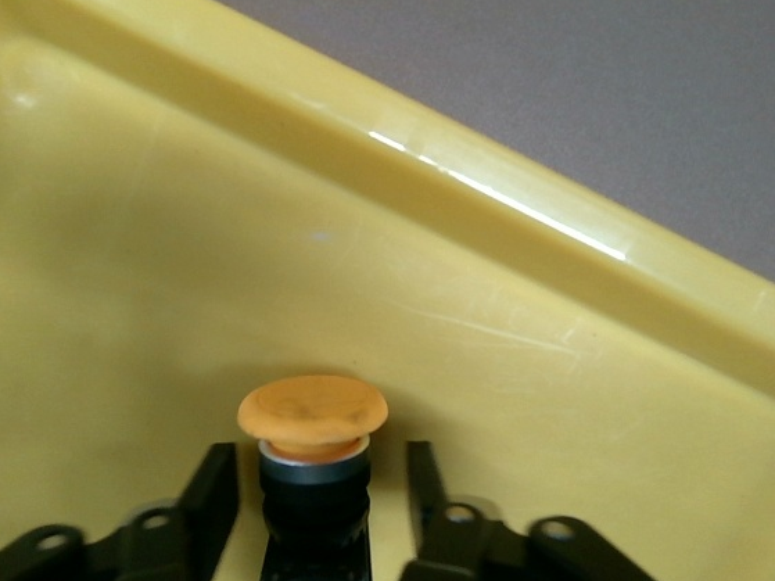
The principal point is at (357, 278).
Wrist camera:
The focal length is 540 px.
[request] Roughly where is the yellow-capped button relative to the camera, in millimeters? Use x right, y down, z forward for the axes and give x, y, z.
[reply] (-10, 36, 127)
